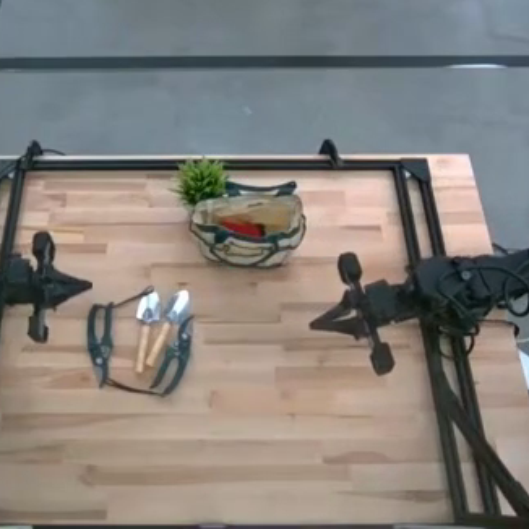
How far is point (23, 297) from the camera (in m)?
0.844
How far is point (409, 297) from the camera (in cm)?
77.3
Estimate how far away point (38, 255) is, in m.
0.895
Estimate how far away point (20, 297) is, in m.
0.840
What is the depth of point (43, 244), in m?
0.881
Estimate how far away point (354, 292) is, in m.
0.798
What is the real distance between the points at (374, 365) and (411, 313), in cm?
9.8
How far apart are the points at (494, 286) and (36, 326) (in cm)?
70.0
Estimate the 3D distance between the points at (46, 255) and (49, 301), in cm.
9.2
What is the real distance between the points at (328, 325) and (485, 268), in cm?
24.6
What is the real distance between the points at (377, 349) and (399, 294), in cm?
9.2
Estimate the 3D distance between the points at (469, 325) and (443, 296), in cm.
25.6
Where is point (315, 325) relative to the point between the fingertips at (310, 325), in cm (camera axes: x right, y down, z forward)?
0.6, -0.1, -0.7
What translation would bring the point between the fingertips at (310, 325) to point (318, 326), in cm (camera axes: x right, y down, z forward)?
1.0, 0.1, -1.0
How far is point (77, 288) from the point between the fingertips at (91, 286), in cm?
2.5
